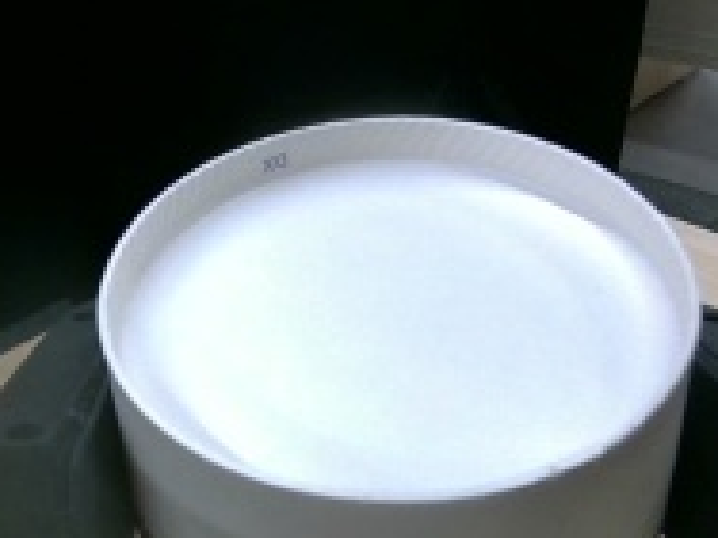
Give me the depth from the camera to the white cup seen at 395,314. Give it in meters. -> 0.081 meters
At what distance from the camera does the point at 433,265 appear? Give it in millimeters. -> 85 millimeters
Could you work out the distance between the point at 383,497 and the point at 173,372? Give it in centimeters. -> 2.5 centimeters
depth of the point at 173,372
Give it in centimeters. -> 7.5 centimeters
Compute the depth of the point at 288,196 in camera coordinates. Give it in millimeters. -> 93 millimeters
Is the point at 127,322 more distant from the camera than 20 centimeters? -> no
